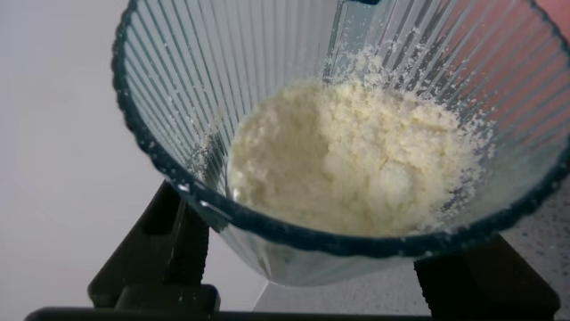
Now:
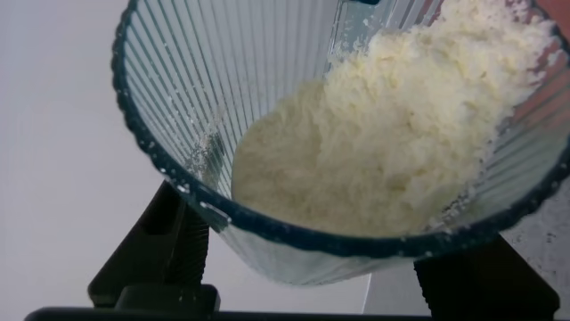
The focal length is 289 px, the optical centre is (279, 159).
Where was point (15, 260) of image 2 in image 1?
out of view
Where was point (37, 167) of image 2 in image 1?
out of view
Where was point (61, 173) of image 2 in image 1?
out of view
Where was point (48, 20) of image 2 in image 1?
out of view
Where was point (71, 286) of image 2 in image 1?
out of view
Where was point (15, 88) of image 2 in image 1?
out of view
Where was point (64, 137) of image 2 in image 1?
out of view
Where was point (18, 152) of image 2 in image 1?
out of view
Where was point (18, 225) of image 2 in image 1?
out of view
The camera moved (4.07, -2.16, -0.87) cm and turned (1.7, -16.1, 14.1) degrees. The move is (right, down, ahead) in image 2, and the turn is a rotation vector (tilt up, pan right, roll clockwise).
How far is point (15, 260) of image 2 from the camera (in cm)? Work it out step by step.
Match in image 1: out of view, so can't triangulate
Estimated depth: about 48.4 cm
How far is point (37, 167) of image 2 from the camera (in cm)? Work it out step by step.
Match in image 1: out of view, so can't triangulate
Estimated depth: about 44.5 cm
